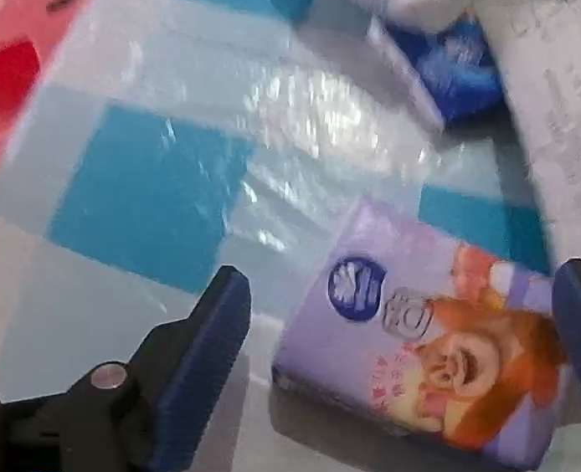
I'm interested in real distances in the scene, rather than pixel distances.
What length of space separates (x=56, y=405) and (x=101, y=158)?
0.10 meters

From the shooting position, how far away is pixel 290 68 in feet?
0.60

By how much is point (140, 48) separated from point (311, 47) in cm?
6.7

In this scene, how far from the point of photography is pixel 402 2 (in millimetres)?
159

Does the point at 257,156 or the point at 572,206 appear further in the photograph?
the point at 257,156

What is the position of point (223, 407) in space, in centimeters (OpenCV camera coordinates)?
(-2.0, 4.8, 13.9)

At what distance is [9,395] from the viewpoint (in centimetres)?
13.5

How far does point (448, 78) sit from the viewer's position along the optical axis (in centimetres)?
16.7

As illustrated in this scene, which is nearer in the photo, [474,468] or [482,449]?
[482,449]

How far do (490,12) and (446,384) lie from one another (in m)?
0.14

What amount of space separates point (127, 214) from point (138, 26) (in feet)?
0.27

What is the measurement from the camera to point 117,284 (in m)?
0.15

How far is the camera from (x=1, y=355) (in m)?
0.14

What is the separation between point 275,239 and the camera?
0.16 meters

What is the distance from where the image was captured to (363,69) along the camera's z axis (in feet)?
0.60

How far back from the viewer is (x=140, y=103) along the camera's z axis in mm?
174

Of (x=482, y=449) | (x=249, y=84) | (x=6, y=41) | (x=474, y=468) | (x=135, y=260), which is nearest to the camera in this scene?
(x=482, y=449)

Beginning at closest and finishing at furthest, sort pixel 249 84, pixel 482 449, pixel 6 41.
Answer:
pixel 482 449 → pixel 249 84 → pixel 6 41

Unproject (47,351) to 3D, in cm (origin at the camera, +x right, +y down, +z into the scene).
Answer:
(-7.4, 3.7, 14.1)

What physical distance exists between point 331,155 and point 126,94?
78 mm

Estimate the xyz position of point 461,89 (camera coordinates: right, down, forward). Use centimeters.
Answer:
(5.9, -5.0, 16.5)

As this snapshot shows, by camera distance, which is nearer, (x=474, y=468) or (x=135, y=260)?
(x=474, y=468)

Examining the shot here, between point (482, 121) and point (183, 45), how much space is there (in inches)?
4.60
